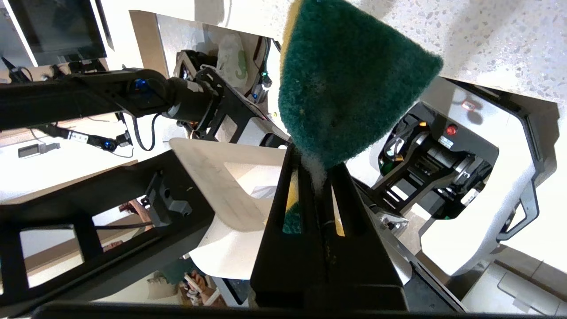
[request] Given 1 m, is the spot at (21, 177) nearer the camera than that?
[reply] no
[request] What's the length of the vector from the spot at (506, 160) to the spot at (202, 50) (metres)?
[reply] roughly 2.227 m
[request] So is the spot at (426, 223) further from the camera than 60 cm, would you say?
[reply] yes
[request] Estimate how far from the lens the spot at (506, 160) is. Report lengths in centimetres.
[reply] roughly 74.3 cm
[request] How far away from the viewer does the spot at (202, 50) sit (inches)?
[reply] roughly 92.5 in
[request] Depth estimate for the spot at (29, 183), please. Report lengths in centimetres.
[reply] roughly 273.2 cm
